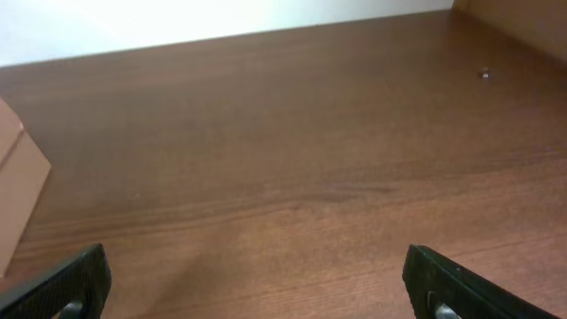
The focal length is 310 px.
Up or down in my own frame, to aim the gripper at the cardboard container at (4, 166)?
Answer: down
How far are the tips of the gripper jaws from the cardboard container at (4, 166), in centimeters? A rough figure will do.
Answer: 30
